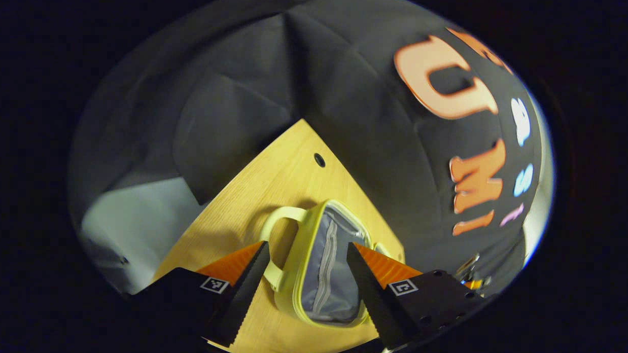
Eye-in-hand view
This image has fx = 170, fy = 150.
Q1. please estimate depth for pixel (411, 137)
No need to be exact. Tell me briefly.
A1. Roughly 467 millimeters.

Q2. Let me know the depth of pixel (323, 95). No need to be exact. Tell me briefly.
A2. It's about 481 millimeters away.

Q3. How far is pixel (315, 74) from where the picture was taken? No need to be exact. Tell me briefly.
A3. The camera is 432 millimeters from pixel (315, 74).

Q4. Judging from the image, how far is pixel (372, 254) from pixel (262, 98)? No need to be exact. Tell me briefly.
A4. My estimate is 622 millimeters.

Q5. What is the distance between the camera and pixel (262, 98)? No need to be exact. Tell me briefly.
A5. Close to 521 millimeters.

Q6. Find the depth of pixel (432, 149). No need to be exact. Tell me briefly.
A6. 447 millimeters or so.

Q7. What distance is pixel (427, 121) from the camera at? No need to be exact. Tell me briefly.
A7. Roughly 386 millimeters from the viewpoint.

